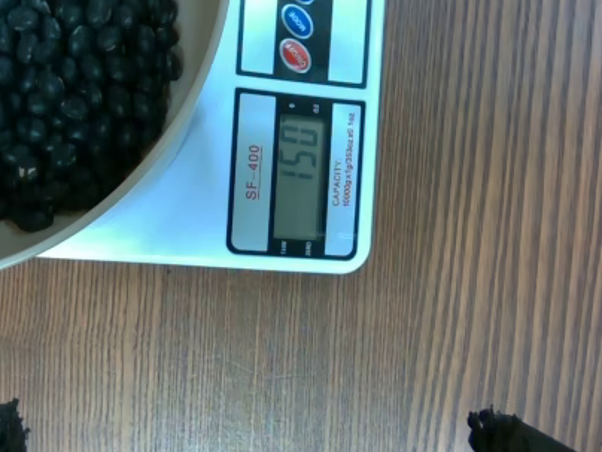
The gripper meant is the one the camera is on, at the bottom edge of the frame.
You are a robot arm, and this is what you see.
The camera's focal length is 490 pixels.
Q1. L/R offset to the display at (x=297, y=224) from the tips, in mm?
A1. right by 16 mm

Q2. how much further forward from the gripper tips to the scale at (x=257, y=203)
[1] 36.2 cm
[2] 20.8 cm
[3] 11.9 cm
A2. 3

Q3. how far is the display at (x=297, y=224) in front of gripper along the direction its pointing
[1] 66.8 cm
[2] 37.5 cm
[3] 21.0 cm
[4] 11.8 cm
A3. 4

